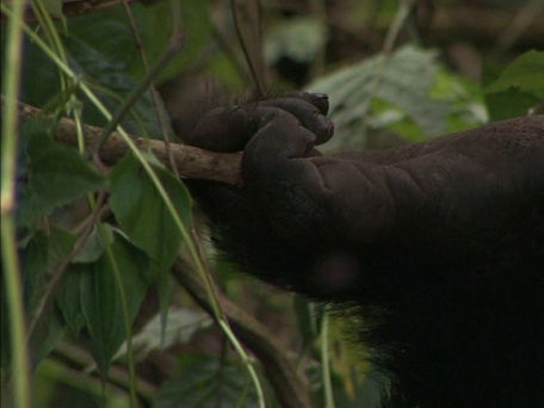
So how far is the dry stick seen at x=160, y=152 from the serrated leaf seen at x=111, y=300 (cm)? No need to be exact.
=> 9
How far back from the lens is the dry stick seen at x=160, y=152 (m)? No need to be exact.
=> 1.03
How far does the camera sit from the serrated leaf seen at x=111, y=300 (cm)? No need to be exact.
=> 105
